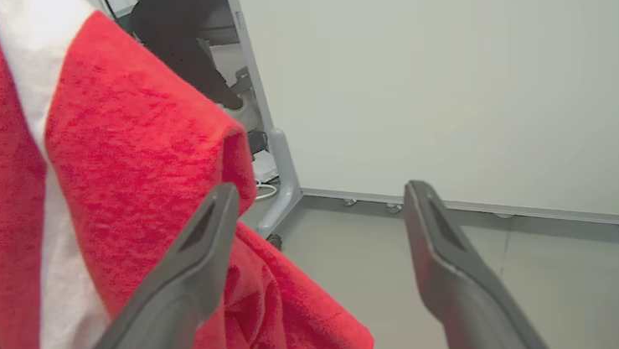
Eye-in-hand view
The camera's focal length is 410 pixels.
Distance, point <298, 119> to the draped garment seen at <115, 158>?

81.2 centimeters

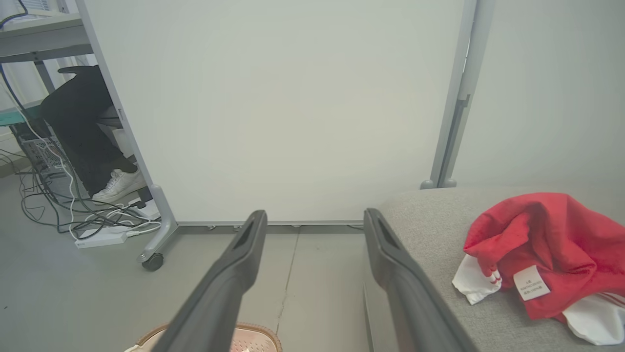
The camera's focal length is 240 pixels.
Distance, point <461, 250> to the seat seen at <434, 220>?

8.0 centimeters

